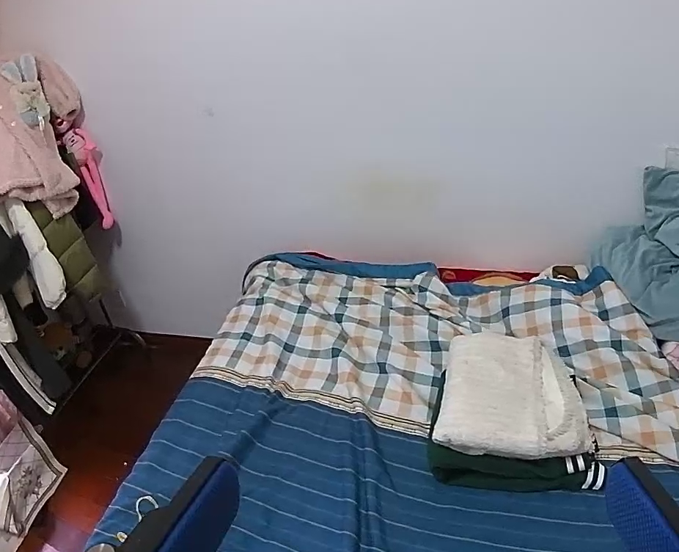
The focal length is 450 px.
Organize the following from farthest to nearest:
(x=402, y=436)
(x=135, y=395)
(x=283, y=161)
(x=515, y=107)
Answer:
(x=135, y=395), (x=283, y=161), (x=515, y=107), (x=402, y=436)

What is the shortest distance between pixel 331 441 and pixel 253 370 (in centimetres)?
28.4

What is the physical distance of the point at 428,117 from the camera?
46.39 inches

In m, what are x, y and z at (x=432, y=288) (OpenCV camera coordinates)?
(0.259, 0.033, 1.237)

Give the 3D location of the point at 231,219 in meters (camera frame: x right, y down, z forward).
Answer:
(-0.377, -0.197, 1.520)

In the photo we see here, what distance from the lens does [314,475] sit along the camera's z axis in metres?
0.80

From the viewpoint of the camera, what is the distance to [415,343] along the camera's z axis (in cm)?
108.9

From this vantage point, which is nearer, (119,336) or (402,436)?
(402,436)

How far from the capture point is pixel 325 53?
116.1 centimetres

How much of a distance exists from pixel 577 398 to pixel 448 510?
0.31 meters

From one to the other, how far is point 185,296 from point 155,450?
3.192 feet

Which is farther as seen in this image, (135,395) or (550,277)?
(135,395)

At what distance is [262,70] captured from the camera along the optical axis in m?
1.23

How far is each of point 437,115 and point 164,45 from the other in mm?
904

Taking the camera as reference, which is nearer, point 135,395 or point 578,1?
point 578,1

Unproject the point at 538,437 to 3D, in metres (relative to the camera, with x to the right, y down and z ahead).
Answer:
(0.327, 0.268, 0.658)

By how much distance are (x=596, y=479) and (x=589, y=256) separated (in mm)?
760

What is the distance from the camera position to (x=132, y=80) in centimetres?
133.4

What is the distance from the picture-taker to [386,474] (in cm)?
78.8

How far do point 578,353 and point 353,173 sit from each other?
0.81m

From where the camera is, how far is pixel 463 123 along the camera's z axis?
1.16 metres

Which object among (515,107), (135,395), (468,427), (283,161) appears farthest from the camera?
(135,395)

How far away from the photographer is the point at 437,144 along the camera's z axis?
3.964ft
